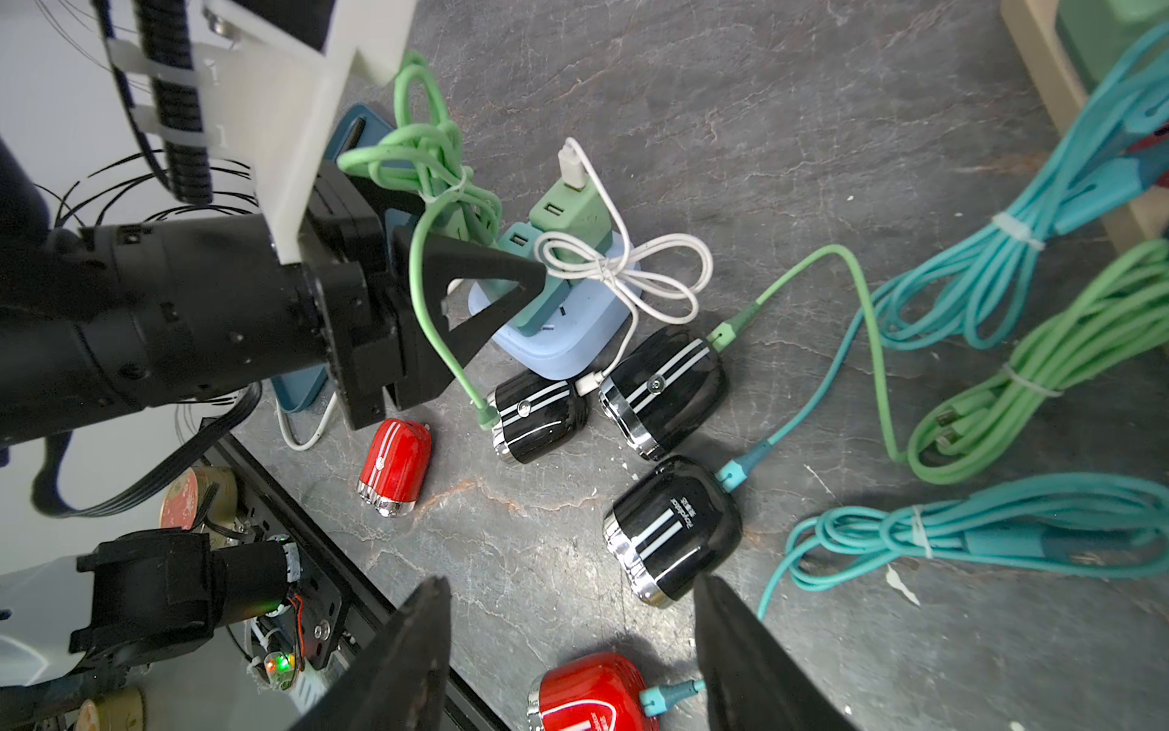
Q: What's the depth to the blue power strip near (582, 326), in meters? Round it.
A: Approximately 0.24 meters
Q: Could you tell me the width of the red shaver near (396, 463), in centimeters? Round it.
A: Approximately 5 centimeters
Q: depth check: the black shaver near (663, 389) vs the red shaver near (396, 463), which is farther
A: The red shaver
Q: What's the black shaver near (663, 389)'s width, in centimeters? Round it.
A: Approximately 7 centimeters
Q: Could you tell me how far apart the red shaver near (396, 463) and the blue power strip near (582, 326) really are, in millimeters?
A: Approximately 193 millimeters
